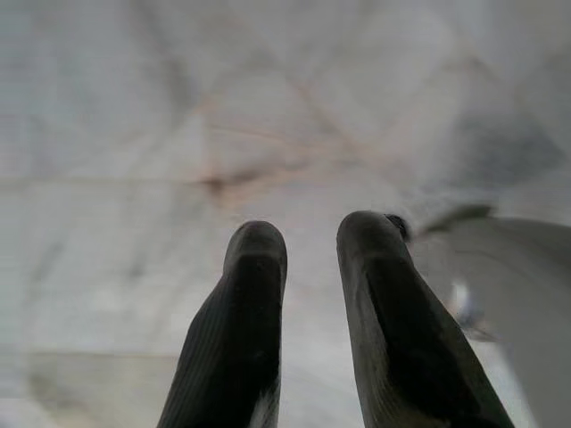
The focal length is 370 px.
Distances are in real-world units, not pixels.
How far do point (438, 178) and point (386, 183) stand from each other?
8.5 centimetres

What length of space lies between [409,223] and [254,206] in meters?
0.265

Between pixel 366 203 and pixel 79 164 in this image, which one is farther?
pixel 79 164

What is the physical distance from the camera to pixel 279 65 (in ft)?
2.067

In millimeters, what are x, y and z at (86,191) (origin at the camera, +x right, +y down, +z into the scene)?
(-431, -43, 775)

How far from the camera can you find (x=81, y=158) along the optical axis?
0.799 meters

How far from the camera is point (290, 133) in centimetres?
62.1

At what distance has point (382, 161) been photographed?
0.609 metres

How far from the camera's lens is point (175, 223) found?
66.3 cm

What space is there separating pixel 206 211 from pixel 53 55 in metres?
0.574

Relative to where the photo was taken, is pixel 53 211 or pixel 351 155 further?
pixel 53 211

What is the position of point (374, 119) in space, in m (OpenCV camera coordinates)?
(0.145, -0.156, 0.609)

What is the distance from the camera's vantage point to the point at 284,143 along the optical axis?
62.2cm

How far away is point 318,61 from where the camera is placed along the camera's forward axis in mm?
620

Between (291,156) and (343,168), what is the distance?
0.091 meters

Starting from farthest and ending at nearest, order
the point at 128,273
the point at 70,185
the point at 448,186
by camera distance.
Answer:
1. the point at 70,185
2. the point at 128,273
3. the point at 448,186

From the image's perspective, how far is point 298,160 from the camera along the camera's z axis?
620 mm

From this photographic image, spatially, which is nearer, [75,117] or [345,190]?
[345,190]

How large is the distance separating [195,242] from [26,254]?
1.411 feet

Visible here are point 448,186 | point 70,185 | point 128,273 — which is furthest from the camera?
point 70,185

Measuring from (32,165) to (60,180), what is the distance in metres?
0.087

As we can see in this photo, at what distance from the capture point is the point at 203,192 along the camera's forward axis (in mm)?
645

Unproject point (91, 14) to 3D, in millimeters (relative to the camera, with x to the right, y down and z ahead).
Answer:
(-452, -453, 832)
